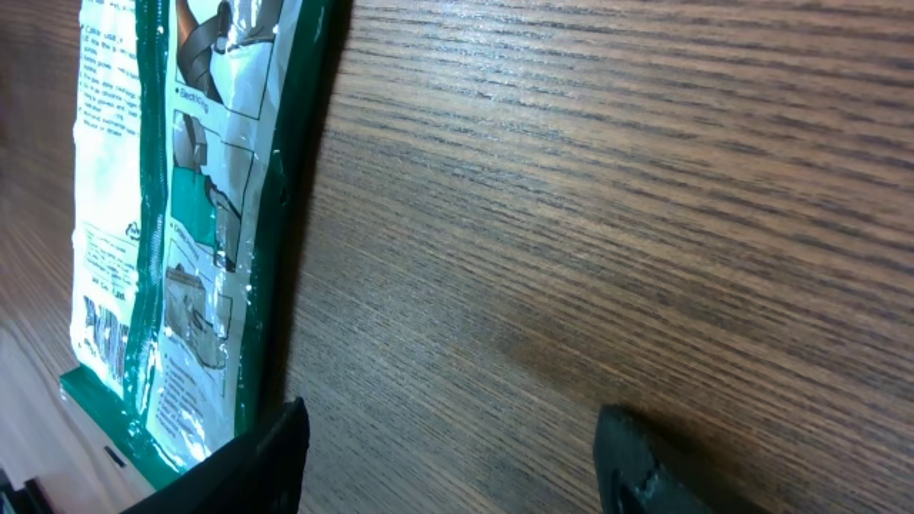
I need to know which of the black barcode at pixel (109, 330) and the pale green plastic packet at pixel (194, 100) is closer to the gripper fingertips. The pale green plastic packet.
